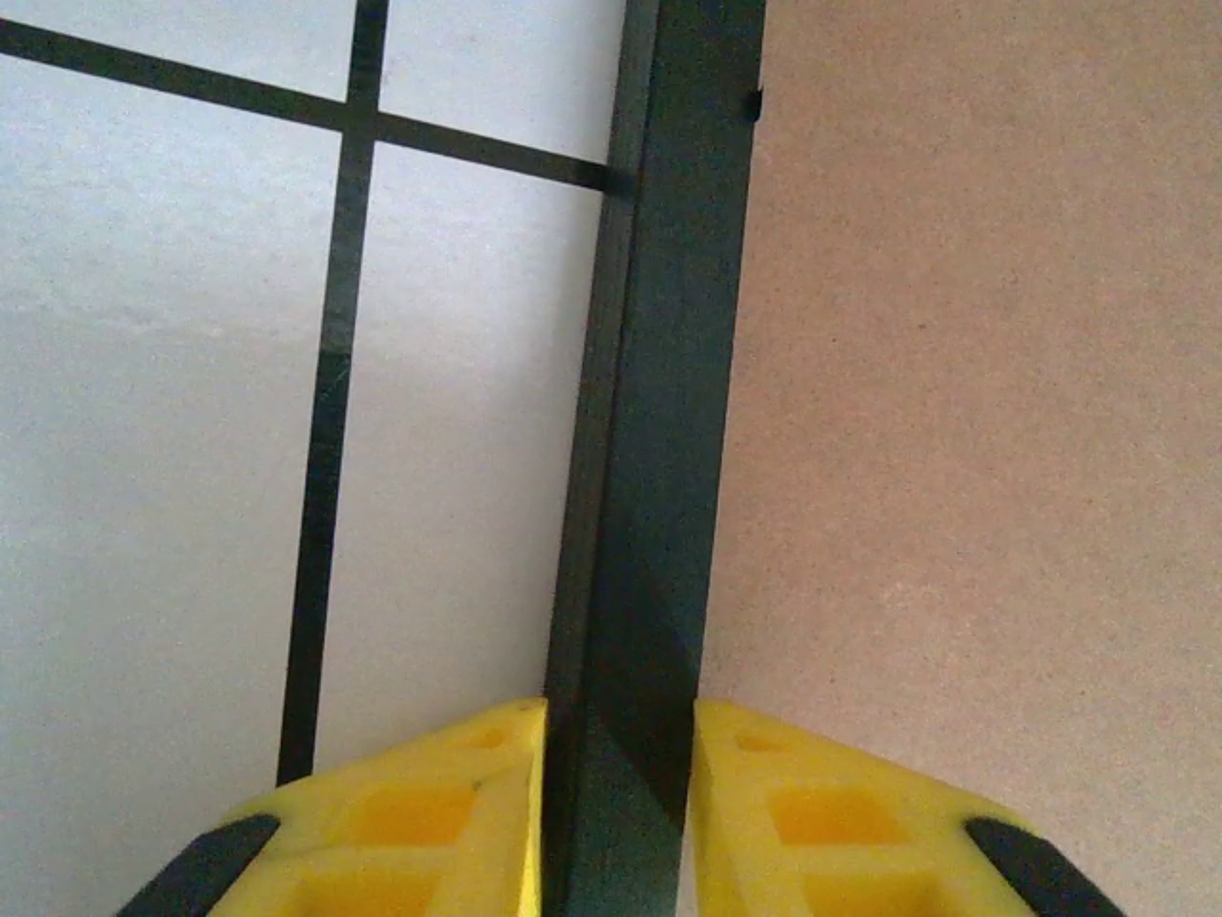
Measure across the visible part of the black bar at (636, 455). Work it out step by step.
True size ≈ 1.9 cm
Edges: (574, 449), (718, 464)
Size in the image = √((718 − 574)² + (464 − 449)²) = 145 px
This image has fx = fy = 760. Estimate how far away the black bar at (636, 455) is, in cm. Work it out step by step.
Depth = focal length × true size ÷ size in the image = 760 × 1.9 ÷ 145 = 10.0 cm
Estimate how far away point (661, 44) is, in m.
0.094
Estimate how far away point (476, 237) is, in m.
0.100
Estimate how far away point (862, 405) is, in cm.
11.5
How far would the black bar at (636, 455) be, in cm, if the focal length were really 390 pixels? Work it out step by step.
Depth = focal length × true size ÷ size in the image = 390 × 1.9 ÷ 145 = 5.1 cm
